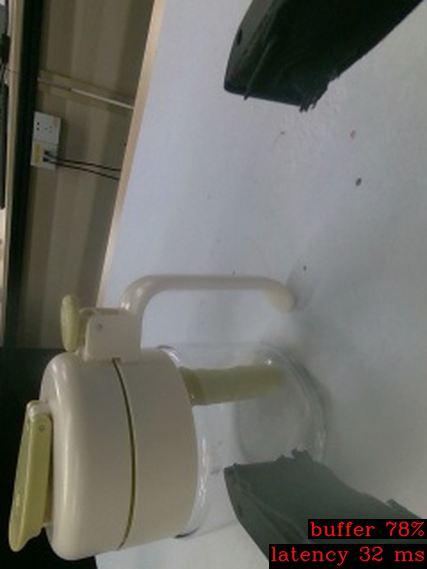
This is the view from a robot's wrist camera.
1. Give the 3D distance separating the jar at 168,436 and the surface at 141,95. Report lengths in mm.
440
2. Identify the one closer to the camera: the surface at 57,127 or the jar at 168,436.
jar at 168,436
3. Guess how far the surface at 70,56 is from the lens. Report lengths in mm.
1257
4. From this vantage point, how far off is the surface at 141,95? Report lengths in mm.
470
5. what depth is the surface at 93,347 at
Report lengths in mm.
141
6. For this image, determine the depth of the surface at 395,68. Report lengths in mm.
159
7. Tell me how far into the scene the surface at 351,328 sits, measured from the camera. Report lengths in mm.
167
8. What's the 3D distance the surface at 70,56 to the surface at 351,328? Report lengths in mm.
1401
